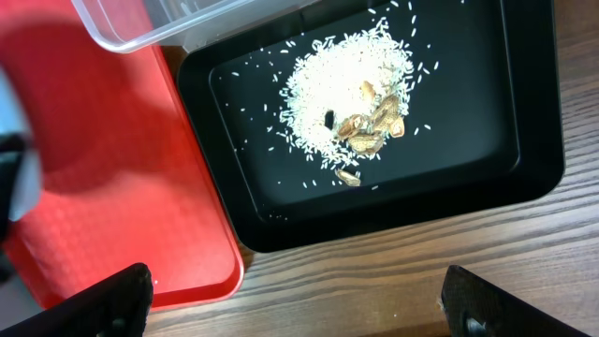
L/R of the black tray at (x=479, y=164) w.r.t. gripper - right
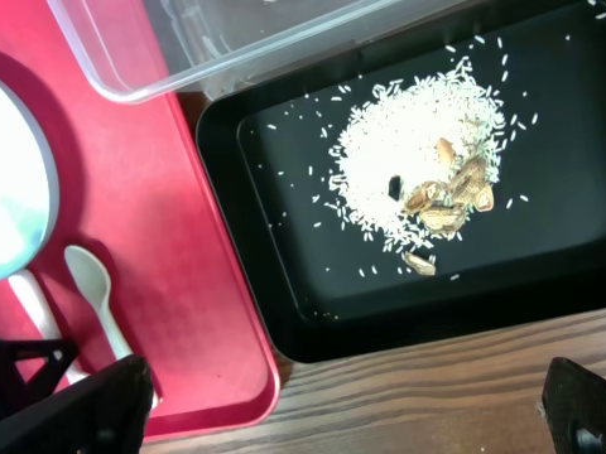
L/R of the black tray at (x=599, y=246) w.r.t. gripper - right
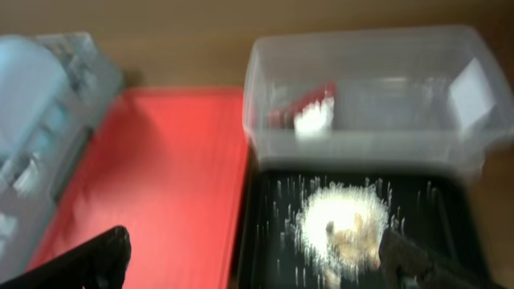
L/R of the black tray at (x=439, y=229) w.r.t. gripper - right
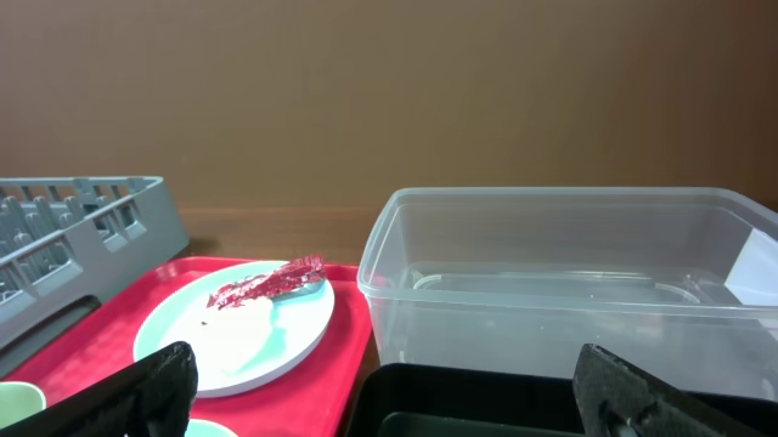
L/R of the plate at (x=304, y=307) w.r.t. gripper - left
